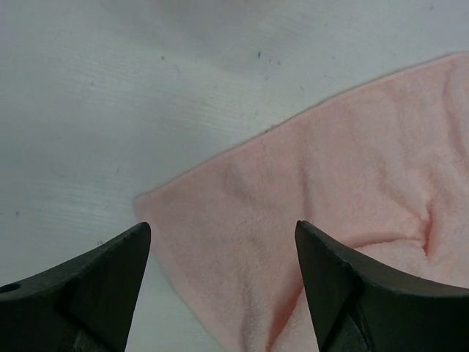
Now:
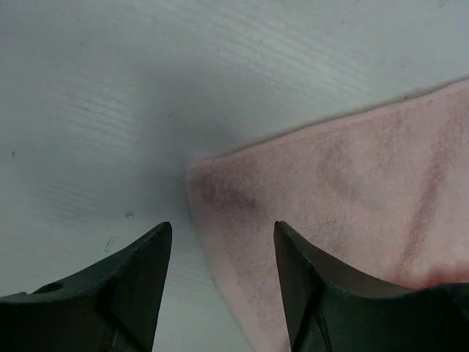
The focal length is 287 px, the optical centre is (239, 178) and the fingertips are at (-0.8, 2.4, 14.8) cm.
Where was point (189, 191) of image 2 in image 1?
[138, 217]
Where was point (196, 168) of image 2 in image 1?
[139, 201]
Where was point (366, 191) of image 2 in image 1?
[259, 195]
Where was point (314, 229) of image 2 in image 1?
[233, 230]
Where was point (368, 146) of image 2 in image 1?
[250, 165]
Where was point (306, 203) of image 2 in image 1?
[221, 212]
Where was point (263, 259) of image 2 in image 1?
[203, 259]
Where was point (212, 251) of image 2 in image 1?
[163, 260]
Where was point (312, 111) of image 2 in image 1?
[207, 151]
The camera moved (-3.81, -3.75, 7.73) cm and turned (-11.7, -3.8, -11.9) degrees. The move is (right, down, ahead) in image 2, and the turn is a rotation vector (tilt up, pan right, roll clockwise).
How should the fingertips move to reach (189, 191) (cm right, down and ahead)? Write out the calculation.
In image 1: (138, 217)
Lens distortion: small
Corrected for the turn = (138, 217) rotated by (11.7, 3.8, 11.9) degrees = (159, 139)
Parallax in y = 139 − 191 = -52 px
Pixels from centre = 139 − 178 = -39 px
Depth = (focal length × move down − pixels from centre × move ahead) / parallax = (287 × (-3.75) − (-39) × 7.73) / (-52) = (-1076.25 − (-301.47)) / (-52) = -774.78 / (-52) = 14.9 cm
Right of the camera = (x − centre x) × depth / focal length = (189 − 239) × 14.9 / 287 = -2.6 cm
Down from the camera = (y − centre y) × depth / focal length = (191 − 178) × 14.9 / 287 = 0.7 cm
Offset = (right, down, depth) − fingertips = (-2.6, 0.7, 14.9) − (-0.8, 2.4, 14.8) = (-1.8, -1.7, 0.1) cm
Would closing now pinch that exact spot? maybe
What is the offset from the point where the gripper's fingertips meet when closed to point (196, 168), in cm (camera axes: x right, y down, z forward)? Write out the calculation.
In image 1: (139, 201)
Lens distortion: small
Corrected for the turn = (139, 201) rotated by (11.7, 3.8, 11.9) degrees = (162, 124)
Parallax in y = 124 − 168 = -44 px
Pixels from centre = 124 − 178 = -54 px
Depth = (focal length × move down − pixels from centre × move ahead) / parallax = (287 × (-3.75) − (-54) × 7.73) / (-44) = (-1076.25 − (-417.42)) / (-44) = -658.83 / (-44) = 15.0 cm
Right of the camera = (x − centre x) × depth / focal length = (196 − 239) × 15.0 / 287 = -2.2 cm
Down from the camera = (y − centre y) × depth / focal length = (168 − 178) × 15.0 / 287 = -0.5 cm
Offset = (right, down, depth) − fingertips = (-2.2, -0.5, 15.0) − (-0.8, 2.4, 14.8) = (-1.4, -2.9, 0.2) cm
Would closing now pinch that exact spot? no
